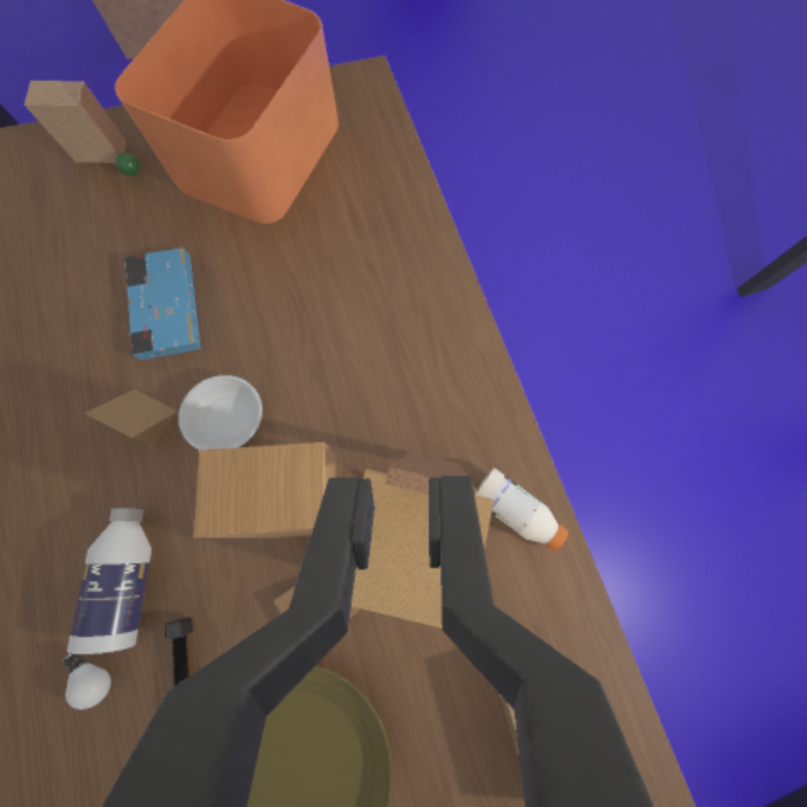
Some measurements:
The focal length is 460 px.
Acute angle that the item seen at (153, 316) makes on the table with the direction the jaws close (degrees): 77°
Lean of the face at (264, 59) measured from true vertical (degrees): 0°
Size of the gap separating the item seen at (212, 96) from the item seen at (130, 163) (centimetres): 4.4 cm
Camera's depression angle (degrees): 74°
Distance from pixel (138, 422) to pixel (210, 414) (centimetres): 7.6 cm
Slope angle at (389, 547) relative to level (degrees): 0°
